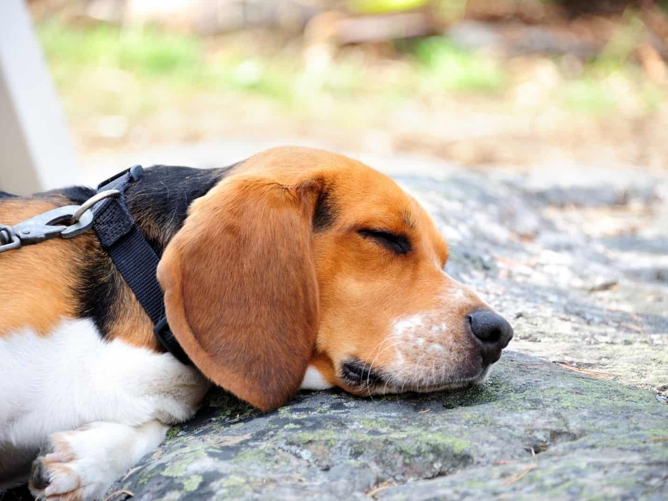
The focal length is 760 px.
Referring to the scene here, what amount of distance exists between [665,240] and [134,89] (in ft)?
24.0

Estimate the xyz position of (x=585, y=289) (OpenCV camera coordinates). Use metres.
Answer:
(1.50, 0.23, 4.52)

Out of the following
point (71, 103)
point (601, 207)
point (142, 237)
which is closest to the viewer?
point (142, 237)

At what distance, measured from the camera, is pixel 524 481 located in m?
1.96

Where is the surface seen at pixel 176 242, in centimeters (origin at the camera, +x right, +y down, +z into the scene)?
(-53, -3, 255)

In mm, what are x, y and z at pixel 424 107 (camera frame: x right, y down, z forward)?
(1295, -2039, 10816)

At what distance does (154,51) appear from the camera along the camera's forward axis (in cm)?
1133

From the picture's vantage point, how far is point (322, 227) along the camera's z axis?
2.80 m

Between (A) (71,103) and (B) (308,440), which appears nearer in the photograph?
(B) (308,440)

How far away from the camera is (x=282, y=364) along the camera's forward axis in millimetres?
2573

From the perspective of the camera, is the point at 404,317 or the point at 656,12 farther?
the point at 656,12

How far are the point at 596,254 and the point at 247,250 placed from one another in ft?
11.9

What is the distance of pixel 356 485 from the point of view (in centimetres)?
216

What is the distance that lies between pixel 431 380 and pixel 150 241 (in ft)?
3.82

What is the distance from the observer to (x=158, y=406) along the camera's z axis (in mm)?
2715

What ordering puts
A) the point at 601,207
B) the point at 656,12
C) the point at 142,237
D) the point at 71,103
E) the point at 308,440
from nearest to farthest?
the point at 308,440 < the point at 142,237 < the point at 601,207 < the point at 71,103 < the point at 656,12

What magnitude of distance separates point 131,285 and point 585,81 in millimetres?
9889

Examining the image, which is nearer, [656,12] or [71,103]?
[71,103]

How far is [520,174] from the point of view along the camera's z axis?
23.7ft

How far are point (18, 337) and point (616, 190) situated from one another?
5.80 metres

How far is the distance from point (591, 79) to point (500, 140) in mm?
2889

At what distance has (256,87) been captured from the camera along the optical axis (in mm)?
10979

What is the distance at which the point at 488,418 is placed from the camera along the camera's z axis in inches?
95.4
